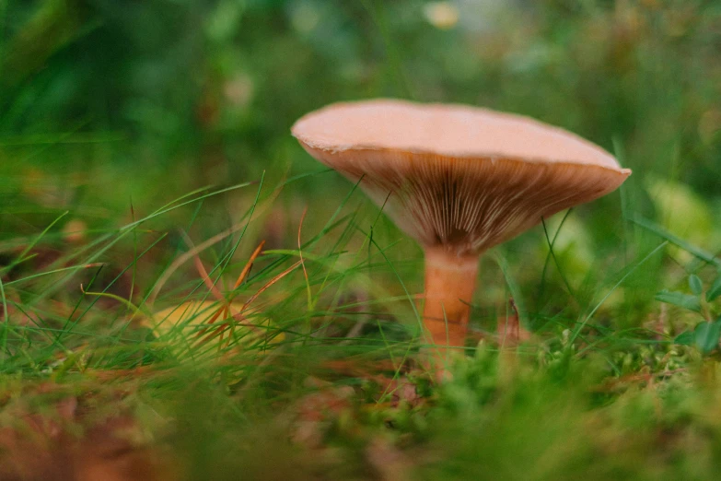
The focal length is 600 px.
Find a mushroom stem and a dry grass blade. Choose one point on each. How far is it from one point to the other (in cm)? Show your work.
Mushroom stem: pixel (448, 296), depth ≈ 15.0 cm
Dry grass blade: pixel (271, 284), depth ≈ 13.8 cm
Offset in the image plane ≈ 4.3 cm
Depth offset = 15.0 - 13.8 = 1.2 cm
Distance = √(offset in the image plane² + depth offset²) = √(4.3² + 1.2²) = 4.5 cm
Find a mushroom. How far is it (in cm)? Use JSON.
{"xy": [458, 182], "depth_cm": 12.7}
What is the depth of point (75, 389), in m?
0.11
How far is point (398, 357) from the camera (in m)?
0.14
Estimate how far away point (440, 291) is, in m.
0.15
